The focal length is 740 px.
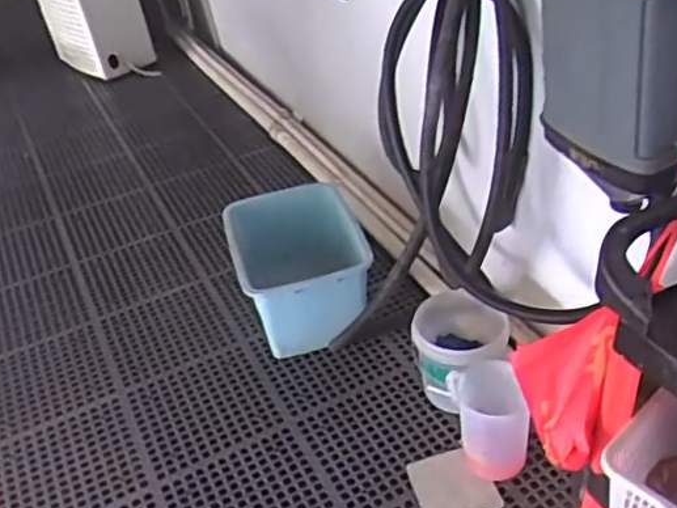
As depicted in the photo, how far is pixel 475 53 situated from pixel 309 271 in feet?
3.63

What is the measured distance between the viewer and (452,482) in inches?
78.75

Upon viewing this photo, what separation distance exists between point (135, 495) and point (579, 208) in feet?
4.91

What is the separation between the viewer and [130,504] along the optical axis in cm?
217.9

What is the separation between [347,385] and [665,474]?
126.4cm

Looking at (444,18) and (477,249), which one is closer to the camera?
(444,18)

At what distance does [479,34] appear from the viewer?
1.71 m

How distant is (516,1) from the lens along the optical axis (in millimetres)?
1711

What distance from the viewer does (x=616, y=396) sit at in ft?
4.01

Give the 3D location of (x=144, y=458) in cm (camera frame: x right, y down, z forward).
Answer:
(-58.9, 62.6, 230.9)

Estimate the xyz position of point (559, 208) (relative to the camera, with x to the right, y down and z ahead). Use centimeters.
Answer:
(54.2, -11.1, 177.0)

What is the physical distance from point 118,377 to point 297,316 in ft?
2.42

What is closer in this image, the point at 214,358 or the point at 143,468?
the point at 143,468

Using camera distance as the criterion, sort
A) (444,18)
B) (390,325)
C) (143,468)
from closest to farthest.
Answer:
(444,18) < (143,468) < (390,325)

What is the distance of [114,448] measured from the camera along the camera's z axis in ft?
7.86

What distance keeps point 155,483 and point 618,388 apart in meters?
1.49

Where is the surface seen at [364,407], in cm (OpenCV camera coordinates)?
(8.3, 48.1, 230.9)

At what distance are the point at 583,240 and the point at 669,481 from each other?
0.69 metres

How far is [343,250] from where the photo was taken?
8.407 feet

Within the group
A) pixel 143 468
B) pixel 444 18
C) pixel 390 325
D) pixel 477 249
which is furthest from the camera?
pixel 390 325

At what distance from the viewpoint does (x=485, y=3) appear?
164.9cm

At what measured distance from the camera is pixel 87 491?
7.413ft

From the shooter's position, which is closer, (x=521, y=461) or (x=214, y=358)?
(x=521, y=461)
